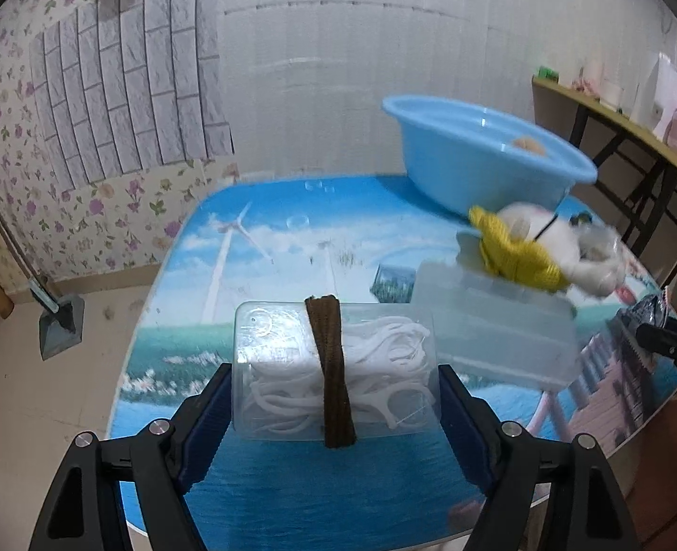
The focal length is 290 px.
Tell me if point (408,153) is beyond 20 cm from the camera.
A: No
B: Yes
B
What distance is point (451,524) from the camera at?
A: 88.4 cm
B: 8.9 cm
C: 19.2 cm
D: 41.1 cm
B
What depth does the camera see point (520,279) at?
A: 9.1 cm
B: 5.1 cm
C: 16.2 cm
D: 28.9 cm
C
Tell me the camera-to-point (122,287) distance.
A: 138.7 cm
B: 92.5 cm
B
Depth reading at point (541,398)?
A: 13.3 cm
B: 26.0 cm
A
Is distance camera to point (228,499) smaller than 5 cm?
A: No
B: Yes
A
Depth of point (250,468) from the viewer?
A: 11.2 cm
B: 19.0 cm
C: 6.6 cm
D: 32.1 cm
A
